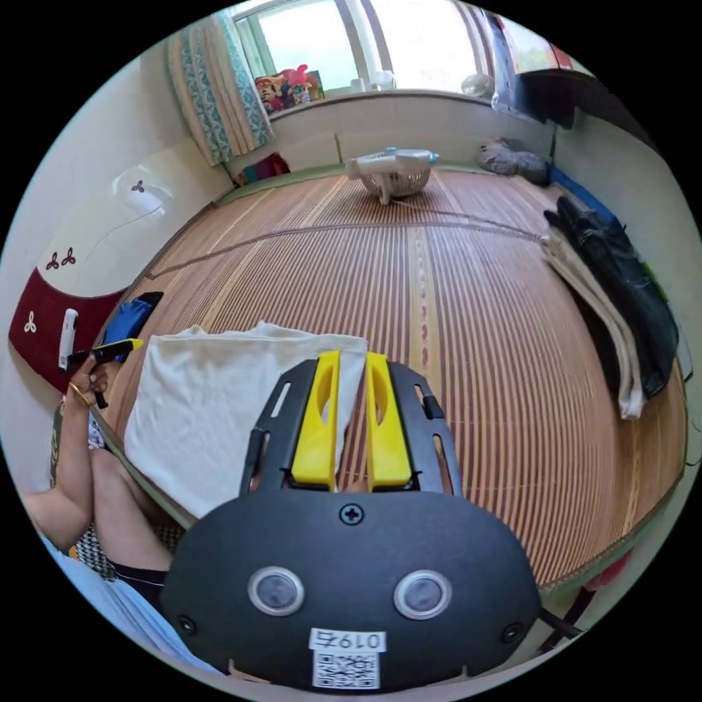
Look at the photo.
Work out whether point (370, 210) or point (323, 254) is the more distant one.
point (370, 210)

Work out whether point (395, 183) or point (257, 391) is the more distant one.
point (395, 183)

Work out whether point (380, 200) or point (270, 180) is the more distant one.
point (270, 180)

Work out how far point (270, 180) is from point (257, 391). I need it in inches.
84.1 in

